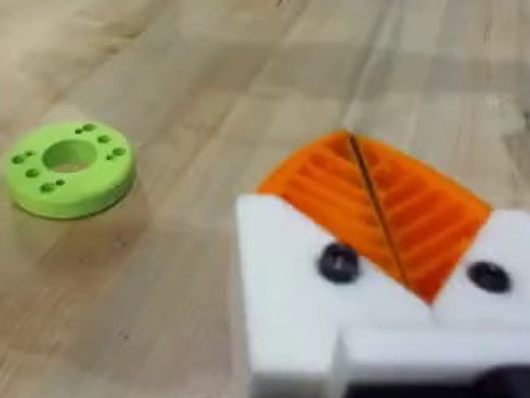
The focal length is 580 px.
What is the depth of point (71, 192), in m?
0.38
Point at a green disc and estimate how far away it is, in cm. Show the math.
Pixel: (72, 160)
Edges: (5, 170), (133, 170)
Size in pixels = 133 - 5 = 128 px
Physical size: about 8.6 cm
Depth = focal length * physical size / size in pixels = 580 * 8.6 / 128 = 39.0 cm
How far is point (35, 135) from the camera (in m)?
0.43
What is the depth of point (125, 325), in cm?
32.3
